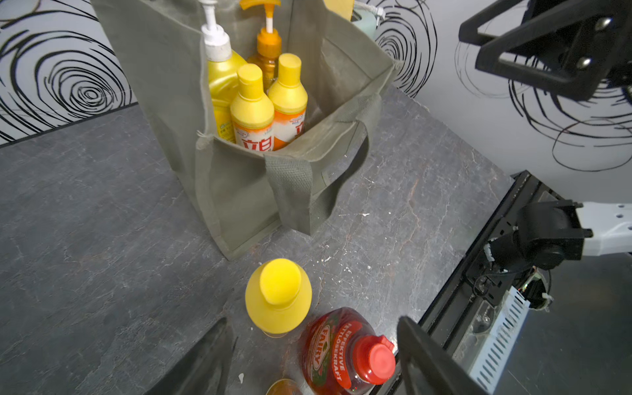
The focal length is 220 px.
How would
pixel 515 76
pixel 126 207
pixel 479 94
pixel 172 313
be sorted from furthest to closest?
pixel 479 94 > pixel 126 207 > pixel 172 313 > pixel 515 76

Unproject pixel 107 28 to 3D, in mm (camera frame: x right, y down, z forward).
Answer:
(-193, -151, 207)

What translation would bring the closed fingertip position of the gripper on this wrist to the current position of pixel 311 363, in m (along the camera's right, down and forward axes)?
(-0.003, 0.137, 0.173)

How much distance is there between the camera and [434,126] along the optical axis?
641mm

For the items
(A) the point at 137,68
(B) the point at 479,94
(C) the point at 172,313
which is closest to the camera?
(A) the point at 137,68

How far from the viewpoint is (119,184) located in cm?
41.0

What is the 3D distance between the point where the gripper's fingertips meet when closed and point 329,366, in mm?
149

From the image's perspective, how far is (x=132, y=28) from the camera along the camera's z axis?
0.649 feet

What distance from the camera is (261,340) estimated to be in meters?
0.33

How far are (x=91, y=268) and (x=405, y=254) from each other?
52.9 centimetres

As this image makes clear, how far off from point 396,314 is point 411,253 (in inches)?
4.54

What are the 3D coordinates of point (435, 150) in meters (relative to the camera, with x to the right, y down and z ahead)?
(0.326, -0.122, 0.592)

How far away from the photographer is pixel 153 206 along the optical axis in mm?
400

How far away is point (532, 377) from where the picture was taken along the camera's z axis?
35.8cm

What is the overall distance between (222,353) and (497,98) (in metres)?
0.78

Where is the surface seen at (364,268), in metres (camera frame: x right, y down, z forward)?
(0.093, 0.119, 0.407)

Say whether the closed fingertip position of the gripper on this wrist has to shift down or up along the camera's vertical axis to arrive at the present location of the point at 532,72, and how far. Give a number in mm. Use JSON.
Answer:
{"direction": "up", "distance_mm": 141}

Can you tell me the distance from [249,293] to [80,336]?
1.046ft

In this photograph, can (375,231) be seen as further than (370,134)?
Yes

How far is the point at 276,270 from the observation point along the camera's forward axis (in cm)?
14.8

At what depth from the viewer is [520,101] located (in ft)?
1.80

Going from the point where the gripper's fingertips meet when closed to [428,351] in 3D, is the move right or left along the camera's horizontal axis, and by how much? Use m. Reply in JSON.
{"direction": "right", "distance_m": 0.037}

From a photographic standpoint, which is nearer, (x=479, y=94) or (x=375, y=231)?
(x=375, y=231)

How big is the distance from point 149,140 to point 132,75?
0.870 ft

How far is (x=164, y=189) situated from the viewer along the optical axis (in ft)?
1.37

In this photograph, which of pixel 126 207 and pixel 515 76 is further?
pixel 126 207

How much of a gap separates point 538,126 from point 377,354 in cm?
69.7
